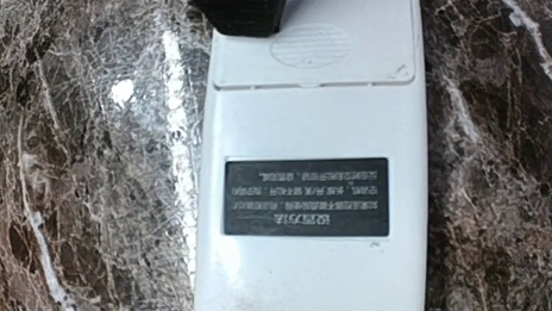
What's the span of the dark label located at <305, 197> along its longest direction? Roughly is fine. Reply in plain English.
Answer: Estimated 37 millimeters.
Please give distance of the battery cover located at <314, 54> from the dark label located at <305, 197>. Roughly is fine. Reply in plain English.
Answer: 33 millimeters
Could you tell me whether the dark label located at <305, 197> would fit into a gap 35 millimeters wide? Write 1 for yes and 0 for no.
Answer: 1
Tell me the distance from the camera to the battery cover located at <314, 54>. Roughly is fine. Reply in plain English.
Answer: Approximately 94 millimeters.
